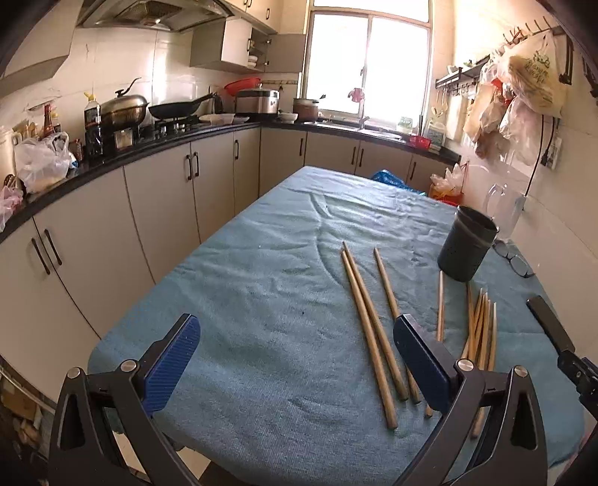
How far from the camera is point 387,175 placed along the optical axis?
38.86 inches

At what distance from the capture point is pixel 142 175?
709 millimetres

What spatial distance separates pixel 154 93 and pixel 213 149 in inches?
26.09

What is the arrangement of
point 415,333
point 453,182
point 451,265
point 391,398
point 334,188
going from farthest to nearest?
point 453,182 > point 334,188 > point 451,265 > point 391,398 > point 415,333

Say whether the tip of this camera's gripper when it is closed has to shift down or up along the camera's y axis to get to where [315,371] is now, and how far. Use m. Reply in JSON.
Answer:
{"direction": "down", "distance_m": 0.070}

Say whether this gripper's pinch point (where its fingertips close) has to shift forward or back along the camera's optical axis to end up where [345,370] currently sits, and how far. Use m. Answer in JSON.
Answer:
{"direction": "forward", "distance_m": 0.049}

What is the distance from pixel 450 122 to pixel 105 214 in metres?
2.155

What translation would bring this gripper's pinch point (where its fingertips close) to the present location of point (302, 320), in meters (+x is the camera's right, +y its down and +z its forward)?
(0.006, 0.037, 0.093)

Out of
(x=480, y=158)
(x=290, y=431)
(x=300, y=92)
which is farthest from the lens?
(x=300, y=92)

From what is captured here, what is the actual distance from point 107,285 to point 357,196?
923 millimetres

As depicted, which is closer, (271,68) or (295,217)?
(295,217)

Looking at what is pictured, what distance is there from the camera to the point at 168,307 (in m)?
0.210

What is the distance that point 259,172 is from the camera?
1712mm

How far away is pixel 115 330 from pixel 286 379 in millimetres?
180

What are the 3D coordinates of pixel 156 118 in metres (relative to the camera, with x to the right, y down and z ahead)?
(-0.806, -0.748, 0.974)

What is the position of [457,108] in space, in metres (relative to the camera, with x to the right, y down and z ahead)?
(1.158, -1.013, 1.123)

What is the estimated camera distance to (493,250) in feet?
1.322

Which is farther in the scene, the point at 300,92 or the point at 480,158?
the point at 300,92

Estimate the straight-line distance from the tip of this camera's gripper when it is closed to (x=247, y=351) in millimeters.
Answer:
90

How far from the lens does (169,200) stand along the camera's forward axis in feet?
2.984

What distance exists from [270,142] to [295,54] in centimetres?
99.7

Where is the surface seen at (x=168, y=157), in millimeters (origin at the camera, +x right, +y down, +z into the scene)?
(-550, -391, 810)

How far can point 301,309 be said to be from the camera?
23.5 centimetres

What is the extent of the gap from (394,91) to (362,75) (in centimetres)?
31.6

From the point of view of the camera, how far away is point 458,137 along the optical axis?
119.9cm

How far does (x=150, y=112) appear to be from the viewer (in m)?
0.918
